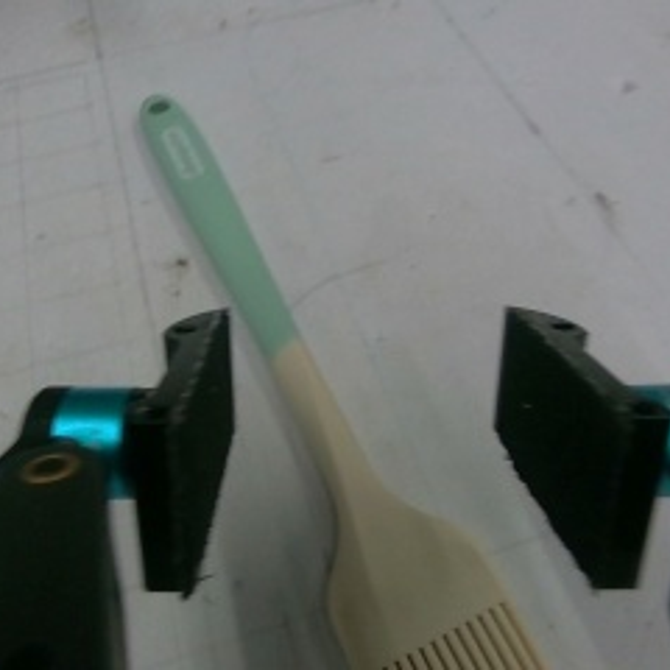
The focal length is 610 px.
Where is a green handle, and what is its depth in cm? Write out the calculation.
Position in the image: (194, 177)
Opposite edges: (199, 235), (240, 212)
Span in the image = √((240 − 199)² + (235 − 212)²) = 47 px
Real span ≈ 1.3 cm
Distance = focal length × real span ÷ span in the image = 610 × 1.3 ÷ 47 = 16.9 cm
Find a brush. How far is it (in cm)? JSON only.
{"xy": [420, 612], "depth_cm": 11.1}
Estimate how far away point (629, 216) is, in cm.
16.6
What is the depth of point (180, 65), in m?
0.214
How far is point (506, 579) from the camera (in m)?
0.118
